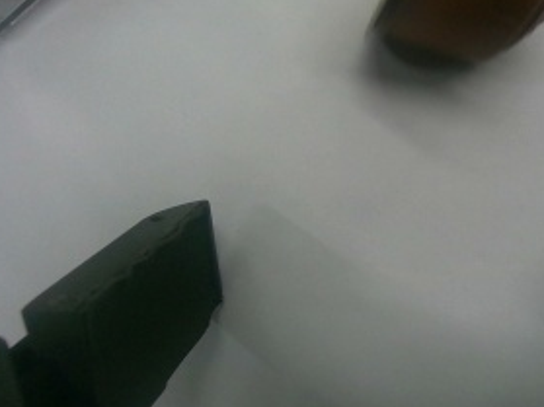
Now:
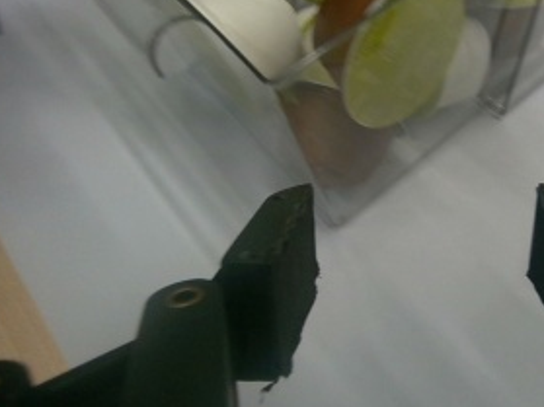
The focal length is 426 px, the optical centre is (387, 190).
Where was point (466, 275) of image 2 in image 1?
[212, 82]
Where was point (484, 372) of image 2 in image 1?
[234, 220]
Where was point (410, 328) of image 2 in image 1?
[118, 174]
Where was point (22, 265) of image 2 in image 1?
out of view
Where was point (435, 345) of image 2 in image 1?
[158, 193]
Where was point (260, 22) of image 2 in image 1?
out of view
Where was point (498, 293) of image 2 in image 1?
[260, 101]
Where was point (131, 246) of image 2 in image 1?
out of view
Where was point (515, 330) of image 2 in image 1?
[286, 151]
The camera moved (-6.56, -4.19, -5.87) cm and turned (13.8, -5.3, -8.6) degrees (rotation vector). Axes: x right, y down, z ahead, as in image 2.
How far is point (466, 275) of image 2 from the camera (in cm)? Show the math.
In image 1: (212, 82)
Lens distortion: small
Corrected for the turn = (212, 82) rotated by (-13.8, 5.3, 8.6) degrees = (271, 168)
Disparity in x = 271 − 466 = -195 px
Pixels from centre = 271 − 387 = -116 px
Depth = (focal length × move right − pixels from centre × move ahead) ÷ disparity = (426 × (-6.56) − (-116) × (-5.87)) ÷ (-195) = (-2794.56 − 680.92) ÷ (-195) = -3475.48 ÷ (-195) = 17.8 cm
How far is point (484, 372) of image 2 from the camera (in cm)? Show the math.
In image 1: (234, 220)
Lens distortion: small
Corrected for the turn = (234, 220) rotated by (-13.8, 5.3, 8.6) degrees = (262, 303)
Disparity in x = 262 − 484 = -222 px
Pixels from centre = 262 − 387 = -125 px
Depth = (focal length × move right − pixels from centre × move ahead) ÷ disparity = (426 × (-6.56) − (-125) × (-5.87)) ÷ (-222) = (-2794.56 − 733.75) ÷ (-222) = -3528.31 ÷ (-222) = 15.9 cm
